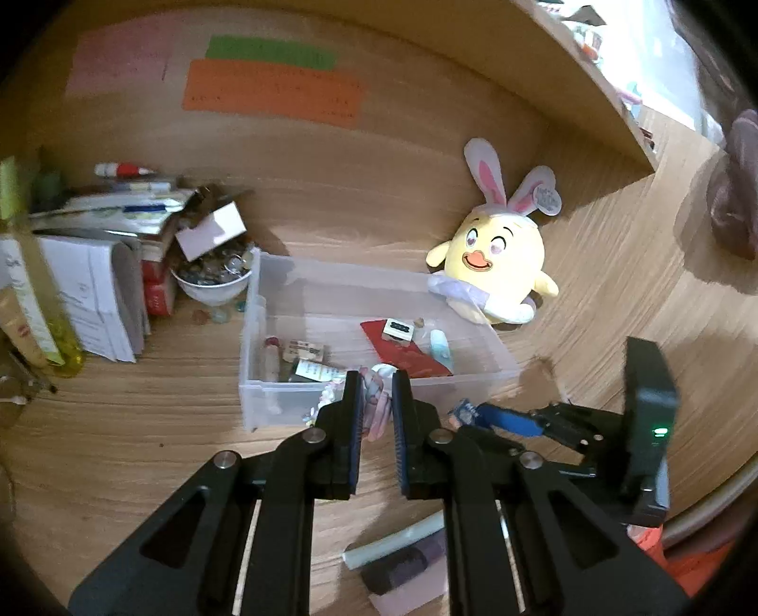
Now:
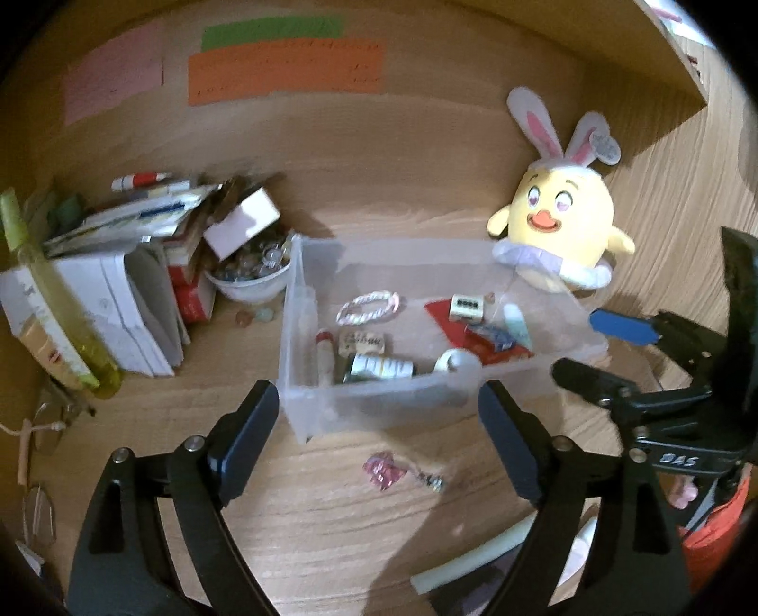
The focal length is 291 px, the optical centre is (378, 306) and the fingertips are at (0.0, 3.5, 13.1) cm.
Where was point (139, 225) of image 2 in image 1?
[124, 219]
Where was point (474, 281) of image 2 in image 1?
[408, 306]
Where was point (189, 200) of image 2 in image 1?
[171, 204]
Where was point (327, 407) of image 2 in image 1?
[273, 402]
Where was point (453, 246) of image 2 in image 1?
[392, 275]
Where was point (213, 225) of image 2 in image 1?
[186, 229]
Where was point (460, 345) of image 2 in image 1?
[388, 360]
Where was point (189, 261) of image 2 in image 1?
[161, 259]
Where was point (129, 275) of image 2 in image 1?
[112, 266]
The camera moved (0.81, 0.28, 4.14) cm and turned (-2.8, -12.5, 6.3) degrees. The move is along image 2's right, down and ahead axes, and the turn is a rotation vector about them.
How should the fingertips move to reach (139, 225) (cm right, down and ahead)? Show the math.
In image 1: (124, 219)
Lens distortion: too large to triangulate
Depth ≈ 16.0 cm
Right of the camera ≈ -18.2 cm
Down from the camera ≈ -6.1 cm
Offset = (right, down, depth) - fingertips = (-18.2, -6.1, 16.0) - (0.0, 3.5, 13.1) = (-18.2, -9.6, 2.9) cm
Would the fingertips close on that exact spot? no
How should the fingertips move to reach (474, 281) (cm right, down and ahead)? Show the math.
In image 1: (408, 306)
Lens distortion: small
Corrected for the turn = (408, 306) rotated by (2.8, 12.5, -6.3) degrees = (474, 284)
Parallax in y = 284 - 281 = 3 px, too small to triangulate
Depth ≈ 33.2 cm
Right of the camera ≈ 11.5 cm
Down from the camera ≈ -3.0 cm
Offset = (right, down, depth) - fingertips = (11.5, -3.0, 33.2) - (0.0, 3.5, 13.1) = (11.5, -6.5, 20.1) cm
Would the fingertips close on that exact spot? no
